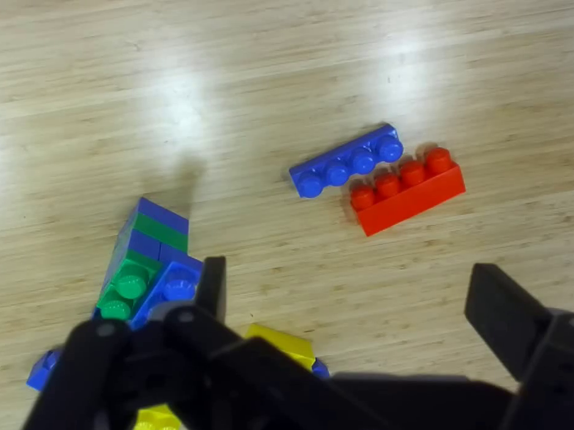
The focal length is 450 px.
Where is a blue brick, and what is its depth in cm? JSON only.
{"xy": [353, 159], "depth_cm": 49.0}
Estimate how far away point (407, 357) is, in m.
0.69
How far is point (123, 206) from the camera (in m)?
0.52
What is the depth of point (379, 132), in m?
0.50
